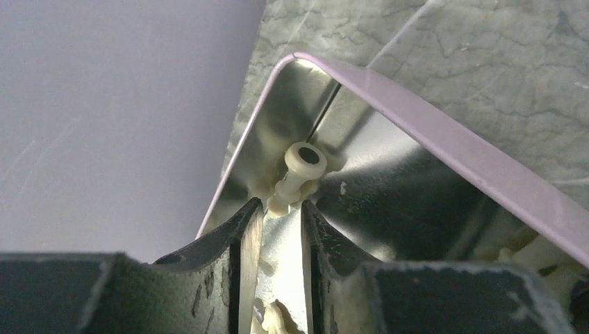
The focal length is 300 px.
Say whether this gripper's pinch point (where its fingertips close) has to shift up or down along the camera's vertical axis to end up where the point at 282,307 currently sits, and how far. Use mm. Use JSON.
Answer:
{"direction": "down", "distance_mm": 67}

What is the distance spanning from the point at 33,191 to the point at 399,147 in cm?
17.5

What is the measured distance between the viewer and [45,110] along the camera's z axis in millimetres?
133

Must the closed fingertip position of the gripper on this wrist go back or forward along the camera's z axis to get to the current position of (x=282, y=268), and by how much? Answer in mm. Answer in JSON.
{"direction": "forward", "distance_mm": 30}

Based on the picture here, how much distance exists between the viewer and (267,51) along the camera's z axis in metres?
0.160

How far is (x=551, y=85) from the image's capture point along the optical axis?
9.4 cm

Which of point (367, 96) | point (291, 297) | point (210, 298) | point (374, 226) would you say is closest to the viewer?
point (210, 298)

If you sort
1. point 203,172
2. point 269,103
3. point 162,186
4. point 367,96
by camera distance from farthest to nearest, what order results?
point 203,172
point 162,186
point 269,103
point 367,96

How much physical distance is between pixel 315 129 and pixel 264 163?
0.030 metres

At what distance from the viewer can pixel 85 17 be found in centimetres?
12.6

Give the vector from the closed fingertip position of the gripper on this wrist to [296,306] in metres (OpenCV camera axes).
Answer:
(0.008, 0.064, 0.028)

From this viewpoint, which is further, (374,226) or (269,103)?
(374,226)

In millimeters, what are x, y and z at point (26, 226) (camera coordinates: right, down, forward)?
(-136, 29, 151)

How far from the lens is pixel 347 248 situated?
86 millimetres

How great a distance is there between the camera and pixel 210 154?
0.222 metres

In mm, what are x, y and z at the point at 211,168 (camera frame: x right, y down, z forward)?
(-63, -1, 230)

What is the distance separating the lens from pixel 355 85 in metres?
0.083

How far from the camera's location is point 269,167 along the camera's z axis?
0.148m

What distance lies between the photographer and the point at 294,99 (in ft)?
0.401

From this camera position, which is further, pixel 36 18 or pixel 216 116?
pixel 216 116

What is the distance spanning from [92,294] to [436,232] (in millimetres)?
122

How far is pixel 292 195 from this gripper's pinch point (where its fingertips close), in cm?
0.8

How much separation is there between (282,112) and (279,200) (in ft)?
0.170

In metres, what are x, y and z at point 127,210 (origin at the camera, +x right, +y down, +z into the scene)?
(-0.108, 0.027, 0.193)

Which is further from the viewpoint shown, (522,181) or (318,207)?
(318,207)

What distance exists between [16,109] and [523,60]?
0.194 m

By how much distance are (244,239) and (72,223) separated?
13.2cm
